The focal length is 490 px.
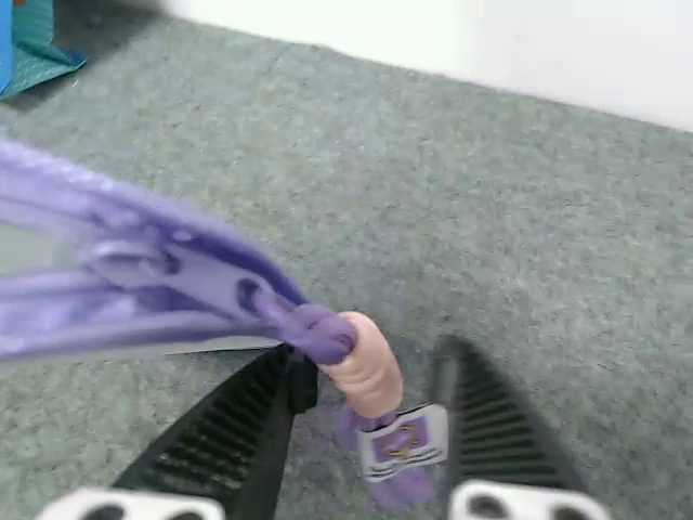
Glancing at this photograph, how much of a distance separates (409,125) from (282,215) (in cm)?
10.7

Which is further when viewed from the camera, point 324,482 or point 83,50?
point 83,50

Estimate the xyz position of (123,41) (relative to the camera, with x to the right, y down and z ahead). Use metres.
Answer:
(-0.188, -0.186, 0.431)

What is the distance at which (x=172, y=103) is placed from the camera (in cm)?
37.8

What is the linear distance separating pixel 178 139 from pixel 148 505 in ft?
1.05

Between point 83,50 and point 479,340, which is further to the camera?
point 83,50

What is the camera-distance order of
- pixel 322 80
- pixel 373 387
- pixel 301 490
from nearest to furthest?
pixel 373 387
pixel 301 490
pixel 322 80

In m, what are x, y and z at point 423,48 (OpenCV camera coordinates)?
(0.059, -0.146, 0.348)

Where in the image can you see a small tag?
(404, 442)

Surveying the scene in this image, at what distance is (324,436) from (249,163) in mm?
189

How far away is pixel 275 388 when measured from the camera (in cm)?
11.0

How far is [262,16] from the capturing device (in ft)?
1.29

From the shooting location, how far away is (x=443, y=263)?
28.7cm

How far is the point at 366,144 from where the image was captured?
33.2cm

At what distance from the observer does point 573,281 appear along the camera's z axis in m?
0.27

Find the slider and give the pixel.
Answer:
[244, 293]

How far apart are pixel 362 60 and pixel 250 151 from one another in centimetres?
11.2

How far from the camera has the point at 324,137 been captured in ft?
1.12

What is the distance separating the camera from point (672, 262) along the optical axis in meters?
0.26
